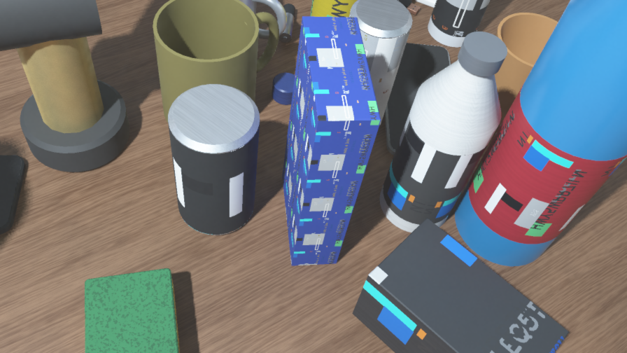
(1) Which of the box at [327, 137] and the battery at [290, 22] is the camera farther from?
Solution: The battery.
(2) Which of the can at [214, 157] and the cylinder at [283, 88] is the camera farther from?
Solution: The cylinder.
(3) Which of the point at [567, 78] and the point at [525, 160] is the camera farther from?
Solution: The point at [525, 160].
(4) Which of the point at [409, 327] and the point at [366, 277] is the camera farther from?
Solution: The point at [366, 277].
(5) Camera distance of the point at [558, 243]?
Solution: 55.7 centimeters.
